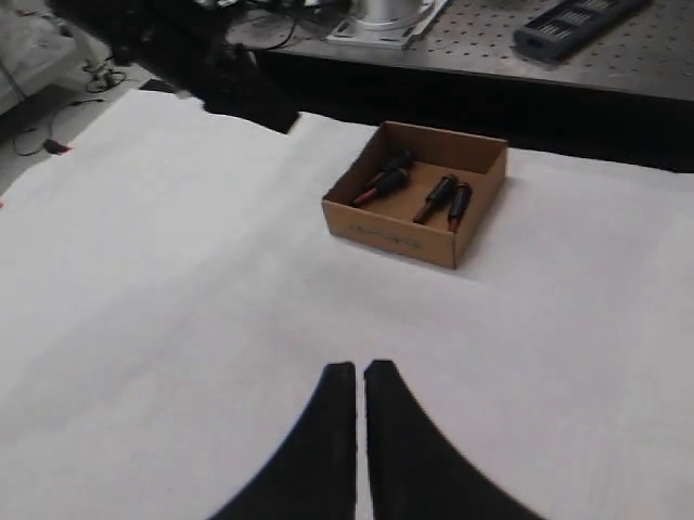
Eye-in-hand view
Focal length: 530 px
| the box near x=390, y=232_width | 16.0cm |
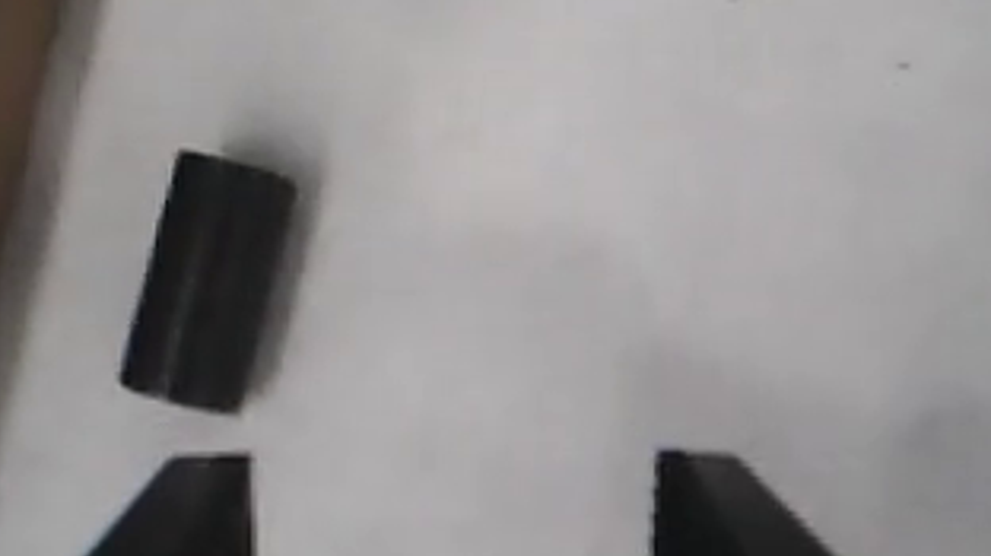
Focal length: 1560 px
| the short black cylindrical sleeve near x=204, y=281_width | 1.7cm |
